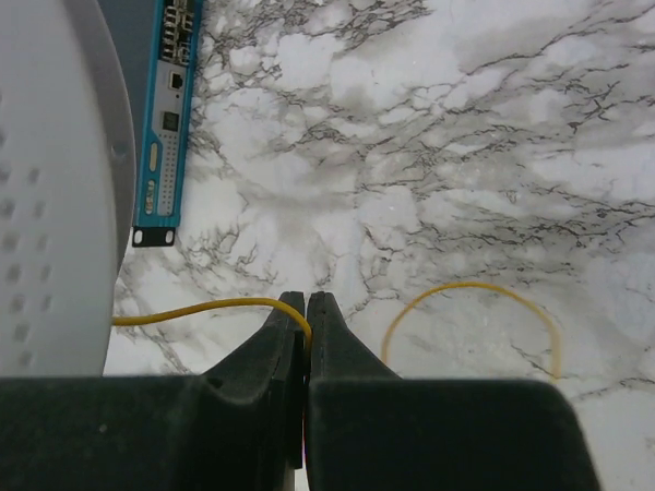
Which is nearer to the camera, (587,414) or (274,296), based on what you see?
(587,414)

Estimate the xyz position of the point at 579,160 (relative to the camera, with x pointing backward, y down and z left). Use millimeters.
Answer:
(-202, -40, -120)

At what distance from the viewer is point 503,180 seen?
0.23 m

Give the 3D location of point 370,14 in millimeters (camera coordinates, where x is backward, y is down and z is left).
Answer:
(-273, -148, -28)

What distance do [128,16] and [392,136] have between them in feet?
0.94

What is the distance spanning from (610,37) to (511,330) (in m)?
0.15

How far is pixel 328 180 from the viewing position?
301 mm

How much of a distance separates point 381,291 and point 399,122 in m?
0.11

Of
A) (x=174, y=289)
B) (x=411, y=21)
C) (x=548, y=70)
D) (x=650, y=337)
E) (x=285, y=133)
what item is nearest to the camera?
(x=650, y=337)

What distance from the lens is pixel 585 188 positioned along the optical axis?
0.20 meters

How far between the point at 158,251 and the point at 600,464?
1.332ft

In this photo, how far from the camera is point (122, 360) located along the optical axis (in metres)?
0.51

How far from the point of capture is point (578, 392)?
0.21 m

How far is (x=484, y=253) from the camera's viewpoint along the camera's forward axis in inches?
9.16

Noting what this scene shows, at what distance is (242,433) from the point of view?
47 mm

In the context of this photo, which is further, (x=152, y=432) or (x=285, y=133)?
(x=285, y=133)

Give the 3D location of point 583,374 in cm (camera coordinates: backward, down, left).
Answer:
(-20.4, 6.2, -12.3)

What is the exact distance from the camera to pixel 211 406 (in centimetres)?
3.7

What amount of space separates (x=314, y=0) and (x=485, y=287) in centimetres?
22.9

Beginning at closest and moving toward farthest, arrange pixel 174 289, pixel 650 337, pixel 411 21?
pixel 650 337 → pixel 411 21 → pixel 174 289

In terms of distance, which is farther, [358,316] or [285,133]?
[285,133]

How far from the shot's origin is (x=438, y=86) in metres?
0.25

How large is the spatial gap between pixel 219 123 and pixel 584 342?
0.32 metres
